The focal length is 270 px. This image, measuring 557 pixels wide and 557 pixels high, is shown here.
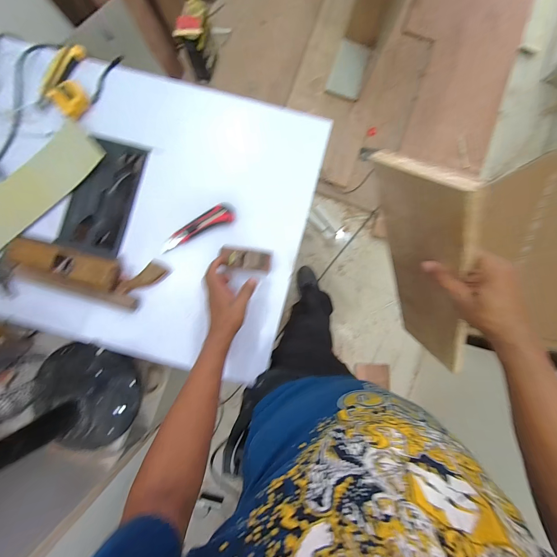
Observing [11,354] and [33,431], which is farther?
[11,354]

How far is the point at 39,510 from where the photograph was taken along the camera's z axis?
24.57 inches

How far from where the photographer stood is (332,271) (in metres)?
1.456

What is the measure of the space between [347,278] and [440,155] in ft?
2.616

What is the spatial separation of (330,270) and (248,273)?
934 mm

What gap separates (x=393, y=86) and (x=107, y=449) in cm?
195.9

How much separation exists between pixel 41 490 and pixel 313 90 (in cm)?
185.4

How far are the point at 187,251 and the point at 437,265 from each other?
475 millimetres

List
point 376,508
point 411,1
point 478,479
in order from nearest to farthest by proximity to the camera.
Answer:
point 376,508 → point 478,479 → point 411,1

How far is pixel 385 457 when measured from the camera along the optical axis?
24.4cm

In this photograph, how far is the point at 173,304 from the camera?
586 millimetres

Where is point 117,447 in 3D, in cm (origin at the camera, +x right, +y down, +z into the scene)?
(-45.1, 47.3, 74.9)

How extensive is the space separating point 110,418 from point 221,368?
0.508 metres

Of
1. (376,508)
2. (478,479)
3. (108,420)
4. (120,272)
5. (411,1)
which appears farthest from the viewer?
(411,1)

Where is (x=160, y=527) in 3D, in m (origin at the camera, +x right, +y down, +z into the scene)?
(-0.113, 0.238, 0.256)

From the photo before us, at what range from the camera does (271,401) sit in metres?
0.453

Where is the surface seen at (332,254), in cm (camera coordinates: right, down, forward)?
(29.3, -13.1, 145.0)

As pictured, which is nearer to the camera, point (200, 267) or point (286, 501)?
point (286, 501)

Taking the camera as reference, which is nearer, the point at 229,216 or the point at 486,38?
the point at 229,216

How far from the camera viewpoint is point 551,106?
138.8 centimetres

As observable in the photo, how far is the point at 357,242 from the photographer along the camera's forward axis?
141.4cm

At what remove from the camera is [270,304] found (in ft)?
1.928

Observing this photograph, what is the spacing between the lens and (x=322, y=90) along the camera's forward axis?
1.417 meters
